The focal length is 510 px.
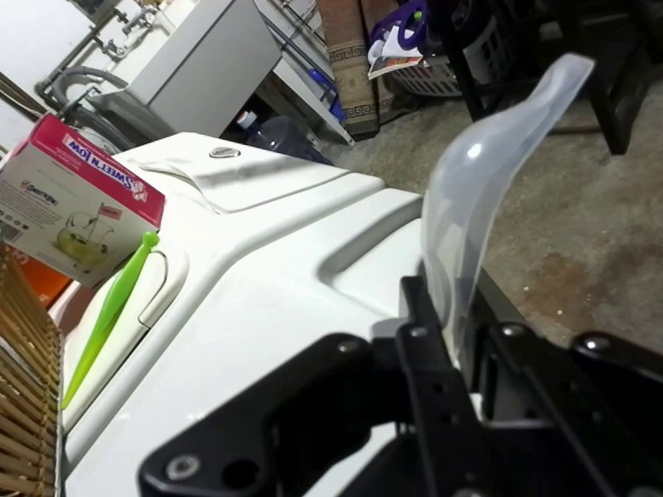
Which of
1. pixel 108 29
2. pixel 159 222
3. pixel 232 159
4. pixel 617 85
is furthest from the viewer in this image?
pixel 108 29

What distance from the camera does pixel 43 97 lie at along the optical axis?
1918 mm

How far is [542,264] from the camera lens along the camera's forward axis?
4.381ft

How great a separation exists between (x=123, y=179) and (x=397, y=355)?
508 mm

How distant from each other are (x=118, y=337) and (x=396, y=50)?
5.876ft

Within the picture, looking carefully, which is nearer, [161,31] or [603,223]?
[603,223]

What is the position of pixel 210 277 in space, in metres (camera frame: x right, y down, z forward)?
(-0.102, 0.025, 0.432)

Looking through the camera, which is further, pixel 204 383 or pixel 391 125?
pixel 391 125

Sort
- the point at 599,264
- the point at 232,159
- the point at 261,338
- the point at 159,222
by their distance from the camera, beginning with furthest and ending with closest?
1. the point at 599,264
2. the point at 232,159
3. the point at 159,222
4. the point at 261,338

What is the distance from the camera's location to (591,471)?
0.07m

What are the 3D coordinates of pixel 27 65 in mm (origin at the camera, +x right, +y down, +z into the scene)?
(-1100, -666, 1881)

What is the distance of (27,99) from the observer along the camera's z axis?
6.169 ft

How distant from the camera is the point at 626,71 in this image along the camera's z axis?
148.0 cm

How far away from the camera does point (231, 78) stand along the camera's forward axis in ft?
6.18

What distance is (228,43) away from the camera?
6.105ft

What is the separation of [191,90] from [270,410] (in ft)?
5.97

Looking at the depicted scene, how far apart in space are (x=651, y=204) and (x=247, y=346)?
1.25 meters

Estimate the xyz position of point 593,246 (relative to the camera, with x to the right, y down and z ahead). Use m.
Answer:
(0.667, -0.004, 1.269)

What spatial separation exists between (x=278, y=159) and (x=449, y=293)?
521 mm

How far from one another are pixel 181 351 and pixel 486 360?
12.31 inches

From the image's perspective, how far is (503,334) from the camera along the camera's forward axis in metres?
0.13

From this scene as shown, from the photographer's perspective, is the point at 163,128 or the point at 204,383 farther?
the point at 163,128

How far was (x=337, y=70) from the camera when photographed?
221.4cm
